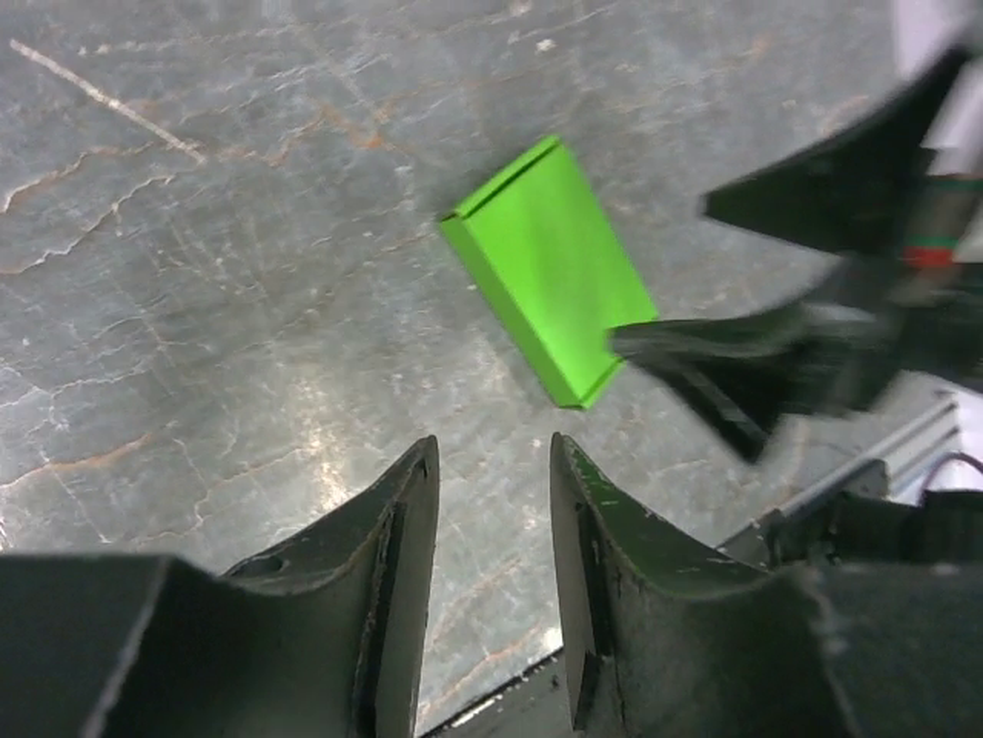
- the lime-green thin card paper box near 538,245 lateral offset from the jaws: right: 0.023m
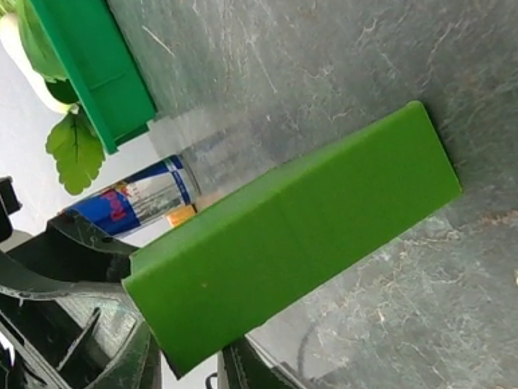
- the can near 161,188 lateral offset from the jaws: left: 0.030m
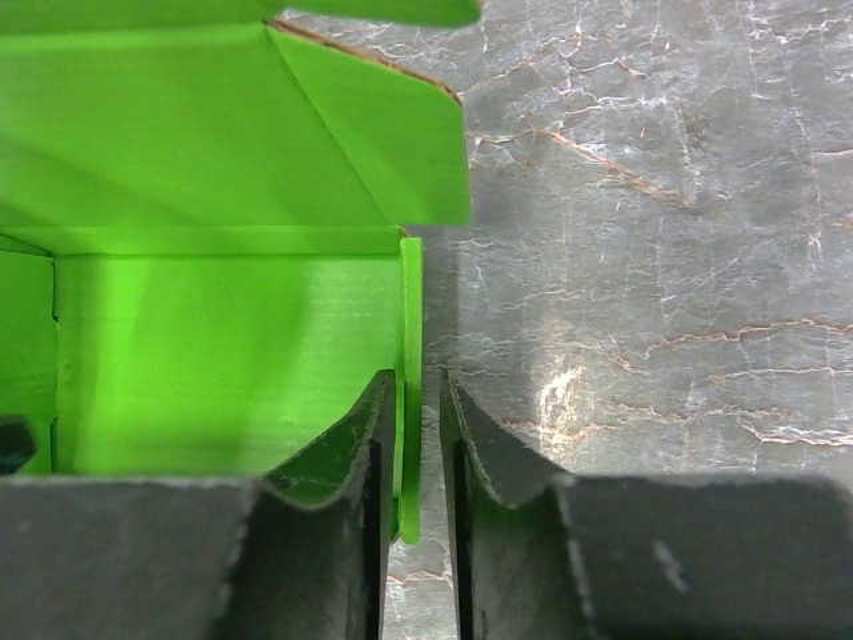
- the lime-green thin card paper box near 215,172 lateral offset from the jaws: left: 0.044m
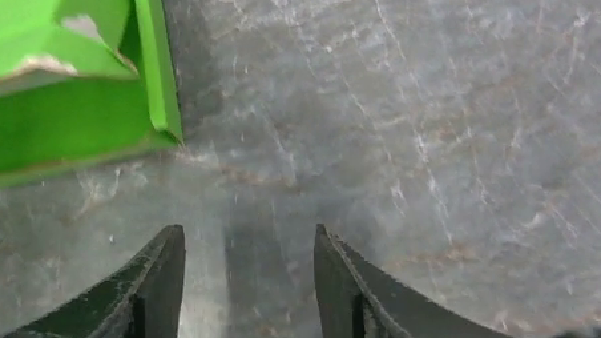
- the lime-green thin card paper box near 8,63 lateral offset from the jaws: left: 0.056m
